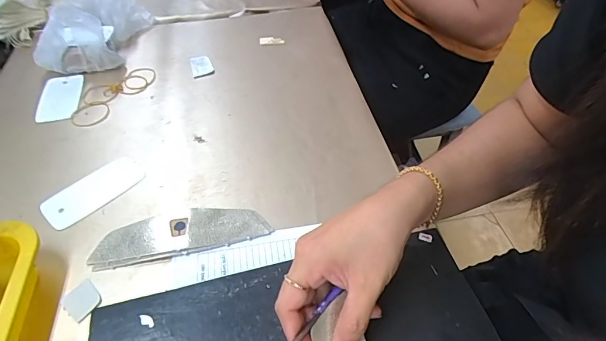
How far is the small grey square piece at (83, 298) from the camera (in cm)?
34.1
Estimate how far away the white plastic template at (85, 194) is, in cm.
43.1
